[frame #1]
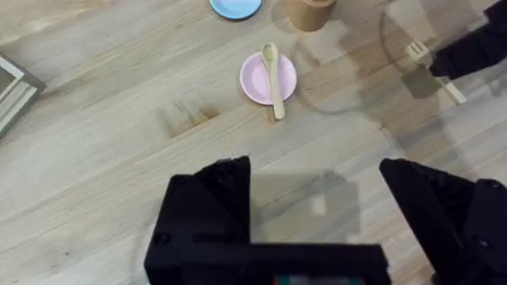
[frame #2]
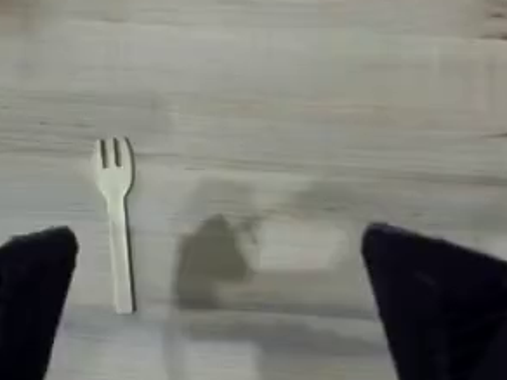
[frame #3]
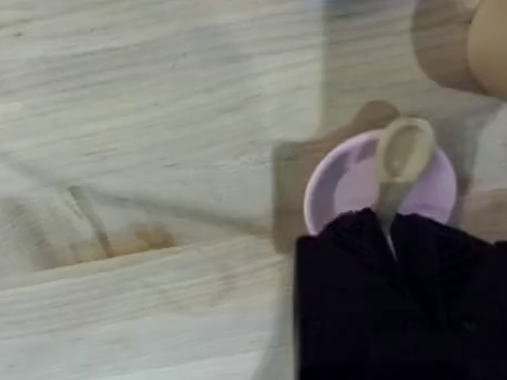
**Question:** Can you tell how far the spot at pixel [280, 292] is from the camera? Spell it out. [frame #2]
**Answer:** Forty centimetres

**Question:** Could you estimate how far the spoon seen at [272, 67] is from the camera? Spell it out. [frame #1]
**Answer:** Forty centimetres

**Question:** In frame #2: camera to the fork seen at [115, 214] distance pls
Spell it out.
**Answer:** Forty centimetres

